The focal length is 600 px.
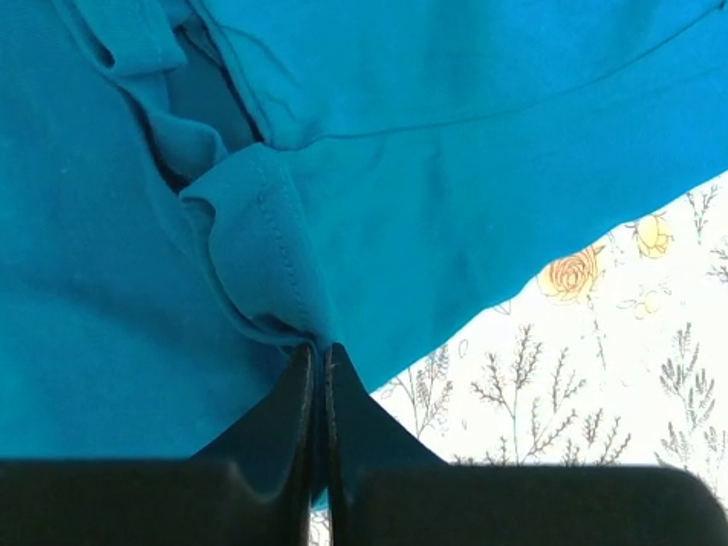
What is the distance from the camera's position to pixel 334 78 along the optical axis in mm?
181

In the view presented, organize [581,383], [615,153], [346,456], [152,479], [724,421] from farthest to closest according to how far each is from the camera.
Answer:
[724,421], [581,383], [615,153], [346,456], [152,479]

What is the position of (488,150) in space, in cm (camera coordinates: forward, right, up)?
(20.0, 4.0, 4.0)

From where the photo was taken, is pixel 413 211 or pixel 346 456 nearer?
pixel 346 456

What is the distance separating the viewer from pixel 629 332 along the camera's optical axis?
24.3 centimetres

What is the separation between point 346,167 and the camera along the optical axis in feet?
0.599

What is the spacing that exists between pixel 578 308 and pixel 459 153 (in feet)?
0.270

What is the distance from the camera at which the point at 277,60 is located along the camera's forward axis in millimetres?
174

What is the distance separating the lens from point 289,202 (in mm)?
141

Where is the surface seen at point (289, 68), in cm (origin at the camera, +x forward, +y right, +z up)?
(17.6, -2.2, 6.0)

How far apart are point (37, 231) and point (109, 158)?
29 millimetres

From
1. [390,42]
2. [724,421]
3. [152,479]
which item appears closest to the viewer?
[152,479]

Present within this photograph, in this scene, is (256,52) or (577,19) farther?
(577,19)

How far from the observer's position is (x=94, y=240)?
6.54 inches

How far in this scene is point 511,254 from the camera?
0.692 feet

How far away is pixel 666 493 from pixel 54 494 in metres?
0.034

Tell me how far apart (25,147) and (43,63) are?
2.3 cm

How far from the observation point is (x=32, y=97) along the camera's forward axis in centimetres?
15.7

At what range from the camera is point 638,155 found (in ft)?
0.705

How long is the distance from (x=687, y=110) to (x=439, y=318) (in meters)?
0.115

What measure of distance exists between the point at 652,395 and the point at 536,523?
0.247 metres

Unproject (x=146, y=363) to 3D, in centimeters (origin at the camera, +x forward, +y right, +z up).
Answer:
(17.3, -6.4, -2.7)

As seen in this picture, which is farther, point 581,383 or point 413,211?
point 581,383
